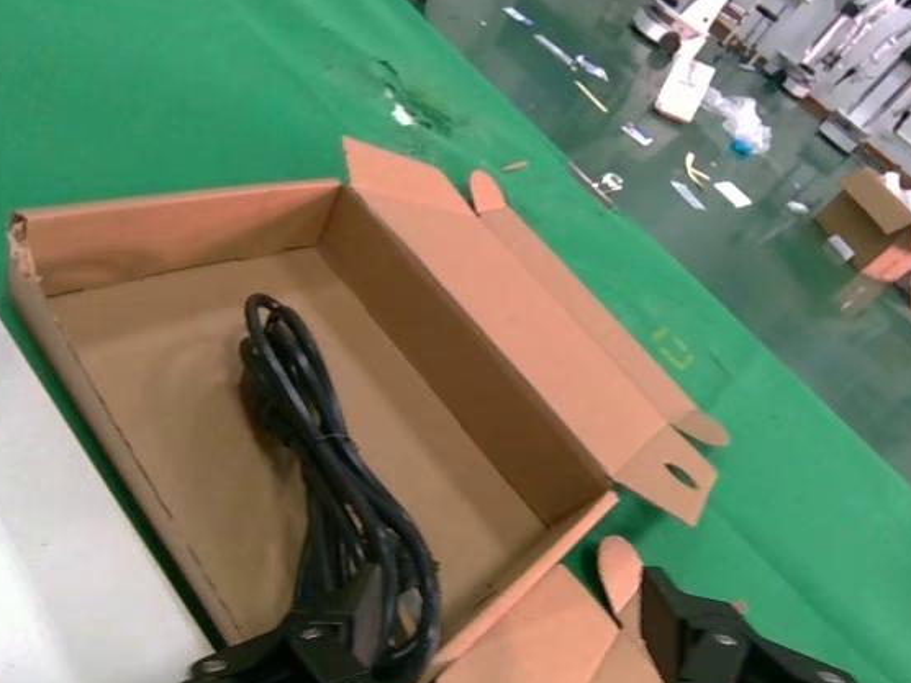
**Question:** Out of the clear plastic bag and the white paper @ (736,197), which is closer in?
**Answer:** white paper

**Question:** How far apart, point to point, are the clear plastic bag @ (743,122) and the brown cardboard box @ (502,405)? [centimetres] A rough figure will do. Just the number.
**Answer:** 472

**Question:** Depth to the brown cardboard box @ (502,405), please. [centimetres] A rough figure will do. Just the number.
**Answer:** 36

